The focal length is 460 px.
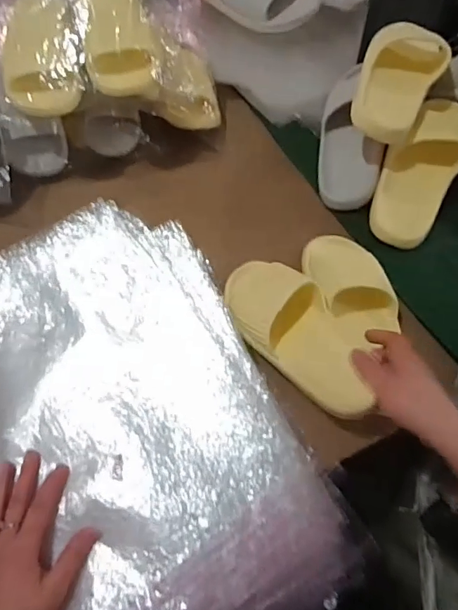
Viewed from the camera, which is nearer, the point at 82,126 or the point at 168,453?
the point at 168,453

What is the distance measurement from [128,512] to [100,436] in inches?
3.30

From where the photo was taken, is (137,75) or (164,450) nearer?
(164,450)

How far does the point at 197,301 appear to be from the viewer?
1.793 feet

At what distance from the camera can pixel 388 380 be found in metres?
0.455

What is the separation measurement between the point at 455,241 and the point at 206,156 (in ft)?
1.327

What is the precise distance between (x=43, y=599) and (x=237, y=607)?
0.585 ft

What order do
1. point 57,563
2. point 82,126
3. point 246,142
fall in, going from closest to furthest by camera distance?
1. point 57,563
2. point 82,126
3. point 246,142

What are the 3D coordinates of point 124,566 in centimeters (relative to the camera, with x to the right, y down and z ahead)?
(-10.1, 25.1, 43.7)

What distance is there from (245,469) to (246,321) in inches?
6.49

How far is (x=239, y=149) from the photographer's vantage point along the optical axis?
0.762 meters

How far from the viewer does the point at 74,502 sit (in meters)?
0.462

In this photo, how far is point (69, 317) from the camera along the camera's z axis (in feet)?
1.760

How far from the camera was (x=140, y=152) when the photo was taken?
2.409ft

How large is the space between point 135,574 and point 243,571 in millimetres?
103

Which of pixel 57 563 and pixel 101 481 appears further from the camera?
pixel 101 481

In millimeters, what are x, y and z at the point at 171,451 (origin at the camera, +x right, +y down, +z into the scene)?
(-61, 154, 480)

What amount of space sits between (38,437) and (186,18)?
2.515ft

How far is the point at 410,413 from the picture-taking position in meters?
0.438

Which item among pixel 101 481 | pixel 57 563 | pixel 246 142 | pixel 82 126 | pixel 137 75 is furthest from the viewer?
pixel 246 142

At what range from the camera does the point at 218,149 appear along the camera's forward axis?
0.766 metres

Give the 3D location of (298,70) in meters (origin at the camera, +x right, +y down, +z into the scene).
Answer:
(0.122, -0.418, 0.813)

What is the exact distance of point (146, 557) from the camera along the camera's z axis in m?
0.438
